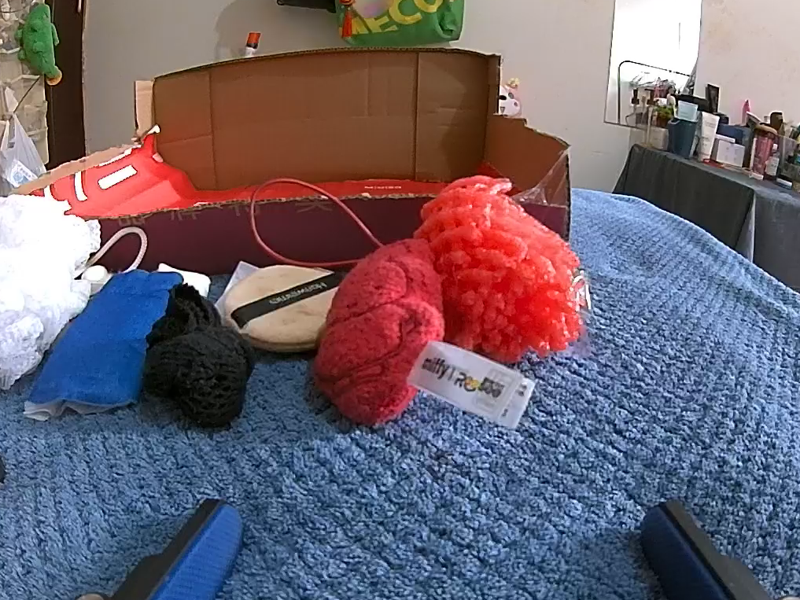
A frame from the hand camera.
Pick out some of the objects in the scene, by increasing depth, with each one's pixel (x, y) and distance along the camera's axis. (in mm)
1. black scrunchie: [203, 365], 126 mm
2. red mesh bath sponge: [384, 314], 135 mm
3. blue cloth: [97, 362], 140 mm
4. red mesh bath sponge: [506, 278], 148 mm
5. cardboard box: [427, 114], 419 mm

